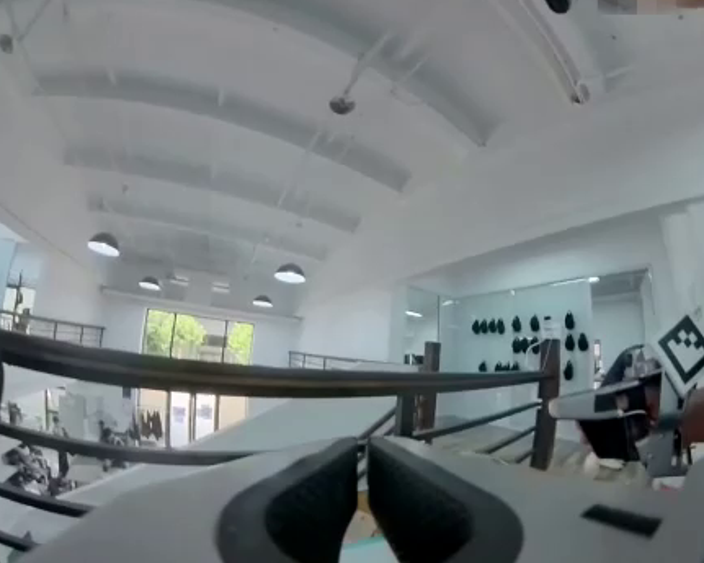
**Question:** What's the distance to pixel (432, 418) from the camera position?
a) 8.4 ft
b) 0.8 ft
c) 1.7 ft
d) 3.8 ft
**Answer:** a

**Question:** Compare pixel (552, 224) with pixel (226, 235): which one is closer to the camera?
a) pixel (552, 224)
b) pixel (226, 235)
**Answer:** a

**Question:** Which is closer: pixel (516, 270), pixel (214, 278)?
a) pixel (516, 270)
b) pixel (214, 278)
**Answer:** a

**Question:** I need to know which is nearer the camera, pixel (330, 258) or pixel (252, 157).
a) pixel (252, 157)
b) pixel (330, 258)
**Answer:** a

**Question:** Between pixel (252, 157) and pixel (214, 278), what's the distance?
a) 7.9 ft
b) 11.4 ft
**Answer:** b

